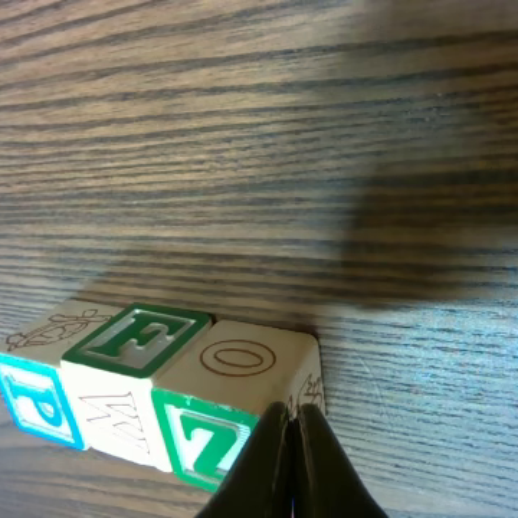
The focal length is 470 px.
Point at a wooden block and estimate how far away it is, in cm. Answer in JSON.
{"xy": [25, 359], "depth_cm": 12.1}
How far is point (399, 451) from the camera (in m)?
0.12
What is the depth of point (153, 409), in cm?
10.8
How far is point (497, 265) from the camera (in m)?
0.09
